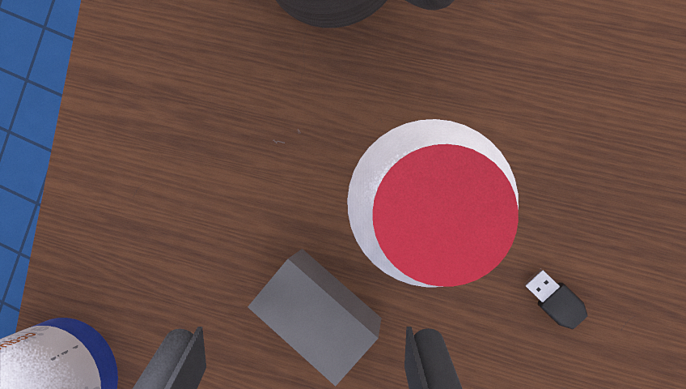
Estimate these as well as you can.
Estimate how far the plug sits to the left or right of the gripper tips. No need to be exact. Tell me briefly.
123 mm to the right, roughly.
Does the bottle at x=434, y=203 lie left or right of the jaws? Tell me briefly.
The answer is right.
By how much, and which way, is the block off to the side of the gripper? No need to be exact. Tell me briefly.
Something like 3 mm to the right.
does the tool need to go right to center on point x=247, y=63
no
